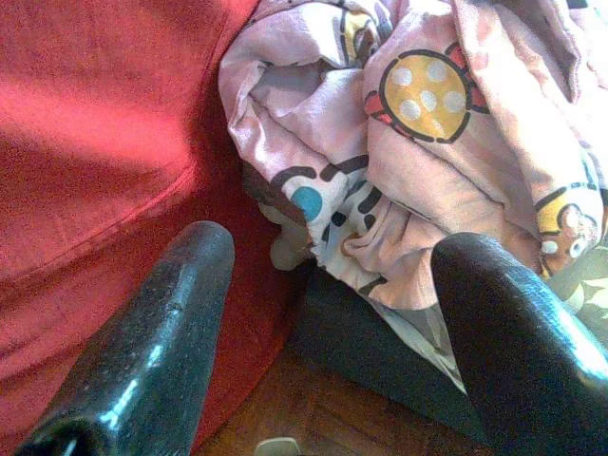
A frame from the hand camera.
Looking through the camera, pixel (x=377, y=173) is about 27.6 cm away.
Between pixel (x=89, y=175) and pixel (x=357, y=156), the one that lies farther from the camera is pixel (x=357, y=156).
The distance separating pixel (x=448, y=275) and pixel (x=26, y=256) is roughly 18.6 cm.
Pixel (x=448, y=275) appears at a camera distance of 9.3 cm.
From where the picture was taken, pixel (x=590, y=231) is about 24.2 cm away.
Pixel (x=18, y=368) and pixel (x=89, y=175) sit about 13.0 cm from each other.
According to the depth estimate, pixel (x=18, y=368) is 22.2 cm from the camera.
